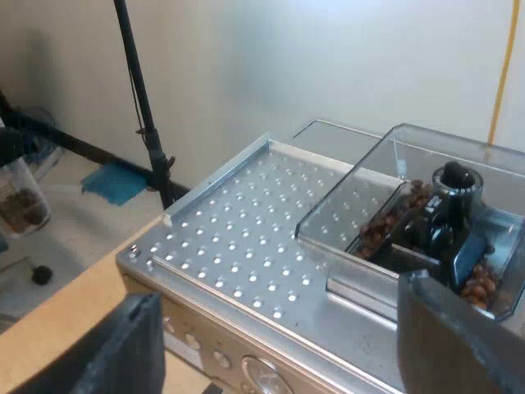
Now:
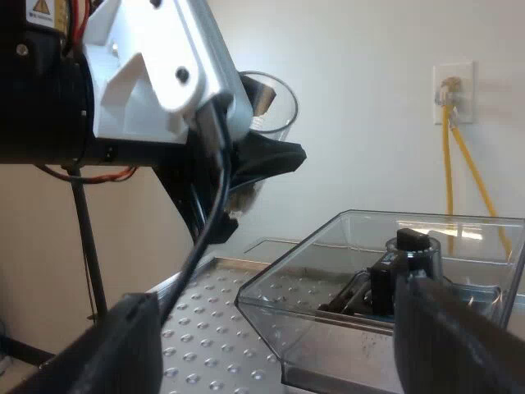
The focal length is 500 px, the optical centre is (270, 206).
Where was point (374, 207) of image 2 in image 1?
[428, 44]
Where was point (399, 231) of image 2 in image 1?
[446, 165]
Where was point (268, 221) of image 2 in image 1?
[314, 47]
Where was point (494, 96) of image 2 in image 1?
out of view
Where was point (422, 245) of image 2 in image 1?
[465, 182]
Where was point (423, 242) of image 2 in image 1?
[467, 181]
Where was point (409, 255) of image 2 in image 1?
[452, 193]
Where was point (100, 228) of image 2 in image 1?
[140, 36]
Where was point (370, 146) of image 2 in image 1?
out of view
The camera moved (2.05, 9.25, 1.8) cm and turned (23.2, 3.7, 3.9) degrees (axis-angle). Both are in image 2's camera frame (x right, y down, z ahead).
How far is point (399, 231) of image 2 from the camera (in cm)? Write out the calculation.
Same point in image 1: (446, 165)
Lens distortion: small
With the camera's turn undone = (446, 165) rotated by (-23.2, -3.7, -3.9) degrees = (421, 360)
Parallax in y = 360 - 231 = 129 px
Pixels from centre = 360 - 206 = 154 px
Depth = (focal length * move down - pixels from centre * move ahead) / parallax = (500 * 9.25 - 154 * 1.8) / 129 = (4625 - 277.2) / 129 = 4347.8 / 129 = 33.7 cm
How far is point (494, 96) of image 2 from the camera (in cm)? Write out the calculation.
Same point in image 1: out of view, so can't triangulate
Depth by eye ≈ 98.5 cm
